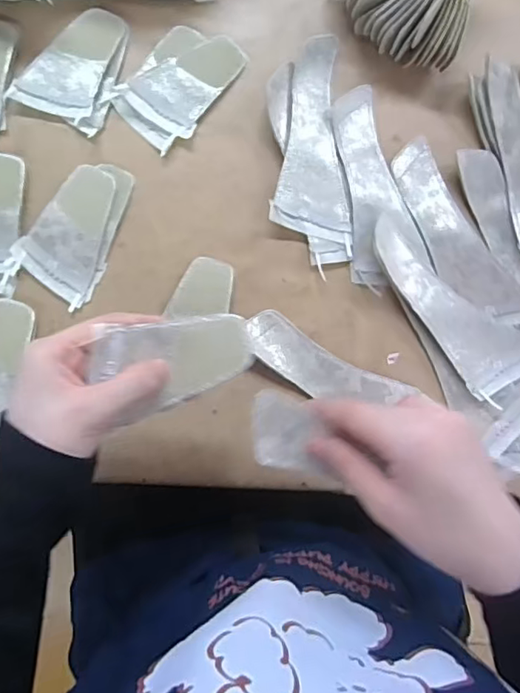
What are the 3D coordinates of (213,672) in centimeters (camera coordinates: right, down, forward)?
(-2.1, 14.6, 27.5)

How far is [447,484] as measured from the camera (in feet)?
0.99

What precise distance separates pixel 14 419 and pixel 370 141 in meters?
0.32

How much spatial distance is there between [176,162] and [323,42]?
15.1 cm

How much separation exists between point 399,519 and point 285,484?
127 millimetres

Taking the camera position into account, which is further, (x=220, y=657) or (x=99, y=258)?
(x=99, y=258)

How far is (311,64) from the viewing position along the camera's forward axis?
16.12 inches

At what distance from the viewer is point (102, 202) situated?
0.40 m

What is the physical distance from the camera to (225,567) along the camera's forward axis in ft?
1.39

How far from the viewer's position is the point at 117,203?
408mm

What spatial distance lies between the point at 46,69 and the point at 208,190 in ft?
0.50

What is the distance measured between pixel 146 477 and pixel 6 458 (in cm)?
13.9

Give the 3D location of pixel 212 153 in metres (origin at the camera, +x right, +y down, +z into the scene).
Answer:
(-0.037, -0.152, 0.418)

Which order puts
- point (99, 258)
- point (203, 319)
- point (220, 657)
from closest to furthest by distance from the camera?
1. point (220, 657)
2. point (203, 319)
3. point (99, 258)

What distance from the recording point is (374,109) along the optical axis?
429mm

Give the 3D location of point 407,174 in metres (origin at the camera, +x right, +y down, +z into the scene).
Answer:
(0.118, -0.139, 0.429)

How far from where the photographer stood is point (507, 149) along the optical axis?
0.43 meters

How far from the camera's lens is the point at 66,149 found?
407 mm

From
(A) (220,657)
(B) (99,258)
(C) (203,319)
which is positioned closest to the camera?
(A) (220,657)

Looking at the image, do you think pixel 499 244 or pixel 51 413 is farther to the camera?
pixel 499 244

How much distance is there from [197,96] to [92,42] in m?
0.09

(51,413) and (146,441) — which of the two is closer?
(51,413)

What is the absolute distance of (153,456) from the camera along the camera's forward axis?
41.8 cm
